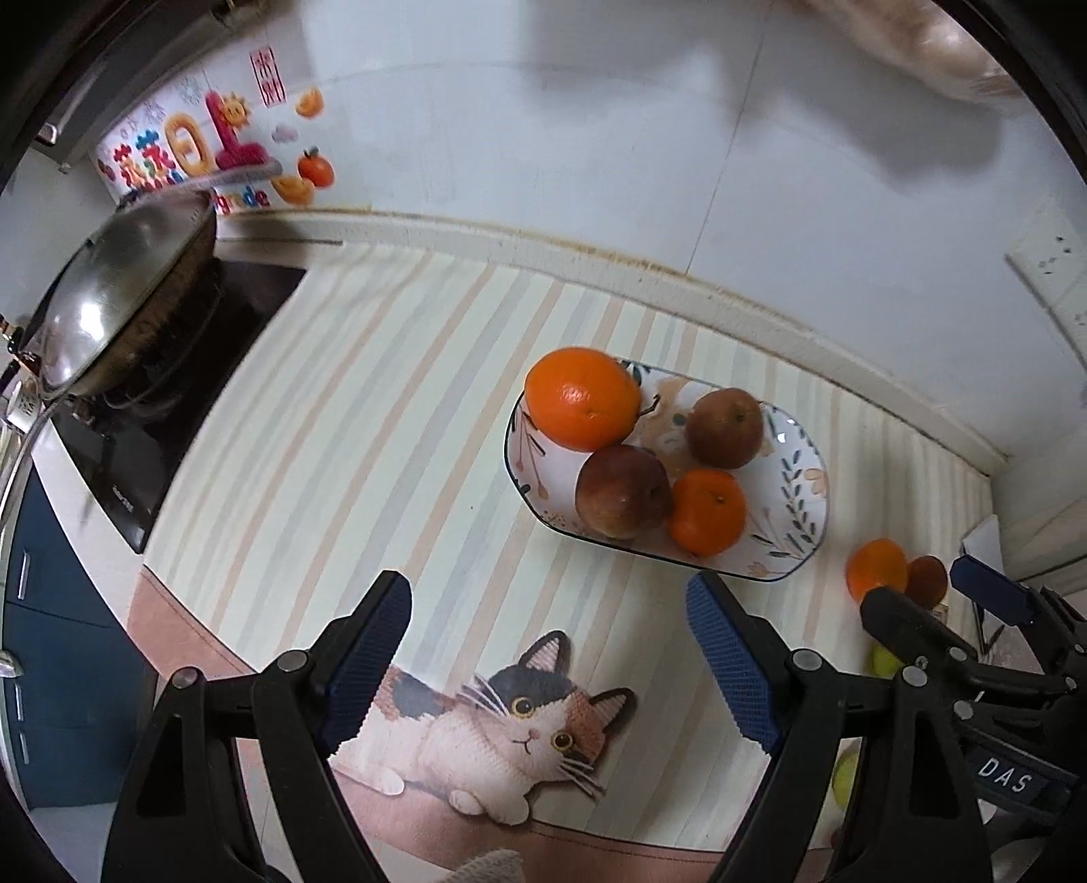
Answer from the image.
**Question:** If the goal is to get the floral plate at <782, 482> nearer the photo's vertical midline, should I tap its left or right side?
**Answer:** right

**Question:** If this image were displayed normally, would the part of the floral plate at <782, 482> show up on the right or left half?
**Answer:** right

